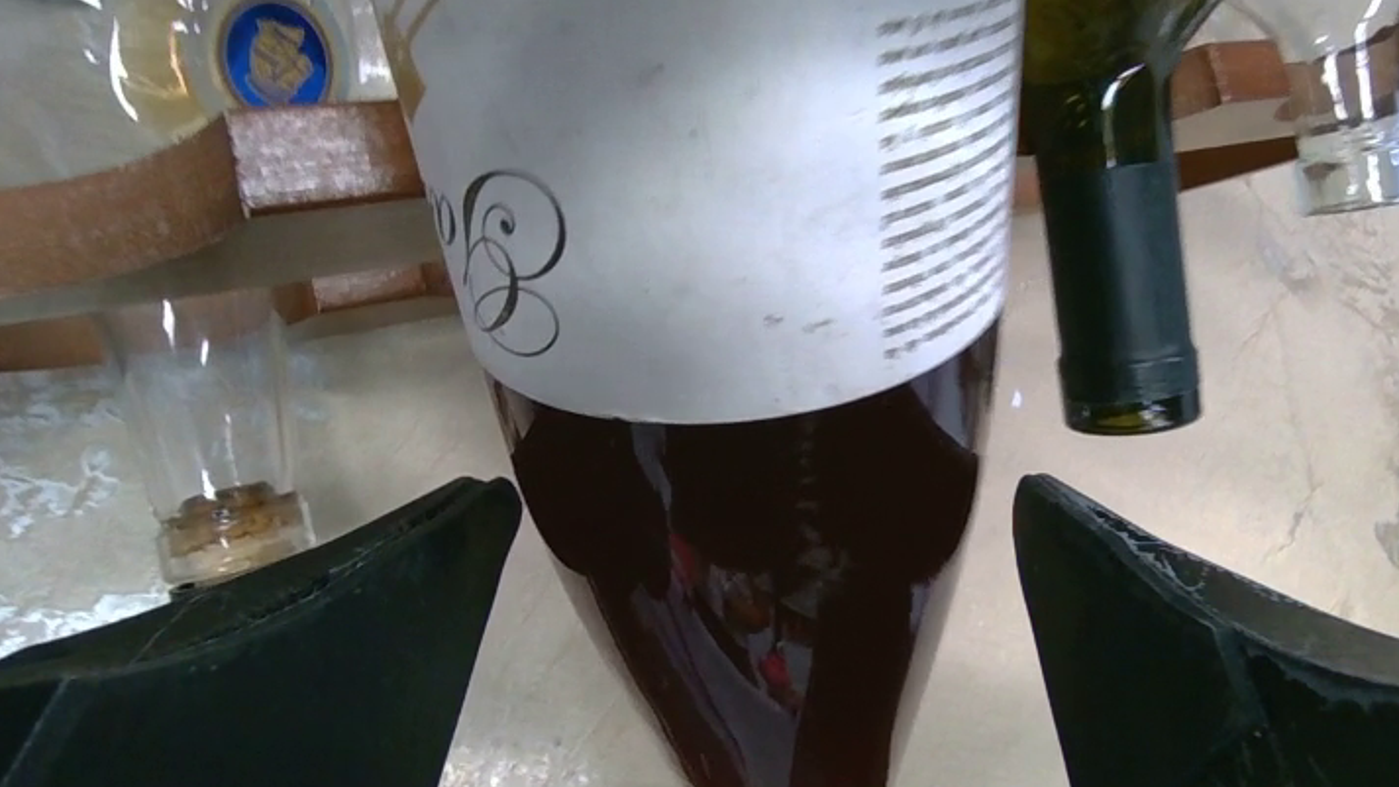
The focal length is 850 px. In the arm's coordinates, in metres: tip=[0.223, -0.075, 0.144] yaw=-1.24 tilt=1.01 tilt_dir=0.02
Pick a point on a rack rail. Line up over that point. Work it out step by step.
Rack rail: at (136, 210)
Going straight down, the gripper lands at: (757, 496)
Gap right in the image ≈ -0.091 m
Gap up in the image ≈ 0.040 m
Image right, in the arm's axes = (cos(yaw), sin(yaw)) = (cos(-1.24), sin(-1.24)) = (0.325, -0.946)
Image up, in the arm's axes = (-sin(yaw), cos(yaw)) = (0.946, 0.325)
Move = gap right × image right + gap up × image up = -0.091 × (0.325, -0.946) + 0.040 × (0.946, 0.325) = (0.008, 0.099) m
Target = tip + move = (0.223, -0.075) + (0.008, 0.099) = (0.231, 0.024) m
Distance to move = √(0.008² + 0.099²) = 0.099 m
Lined up to begin with (within 0.02 m)? 0.099 ≥ 0.02, so no
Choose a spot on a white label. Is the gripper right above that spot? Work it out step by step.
White label: at (742, 230)
Going straight down, the gripper lands at: (757, 496)
Gap right in the image ≈ -0.025 m
Gap up in the image ≈ 0.033 m
Image right, in the arm's axes = (cos(yaw), sin(yaw)) = (cos(-1.24), sin(-1.24)) = (0.325, -0.946)
Image up, in the arm's axes = (-sin(yaw), cos(yaw)) = (0.946, 0.325)
Move = gap right × image right + gap up × image up = -0.025 × (0.325, -0.946) + 0.033 × (0.946, 0.325) = (0.023, 0.034) m
Target = tip + move = (0.223, -0.075) + (0.023, 0.034) = (0.246, -0.041) m
Distance to move = √(0.023² + 0.034²) = 0.041 m
Lined up (within 0.02 m)? 0.041 ≥ 0.02, so no
